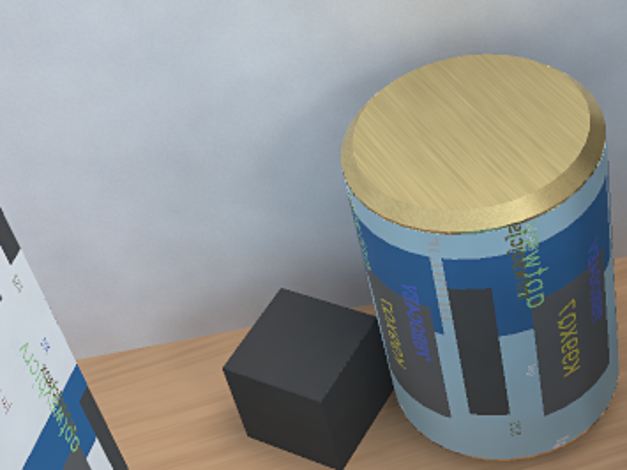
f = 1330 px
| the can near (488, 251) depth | 355 mm |
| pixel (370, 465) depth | 433 mm |
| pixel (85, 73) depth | 404 mm |
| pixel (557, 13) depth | 402 mm |
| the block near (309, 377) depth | 415 mm |
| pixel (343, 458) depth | 431 mm |
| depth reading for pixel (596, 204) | 366 mm |
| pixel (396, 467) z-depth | 431 mm |
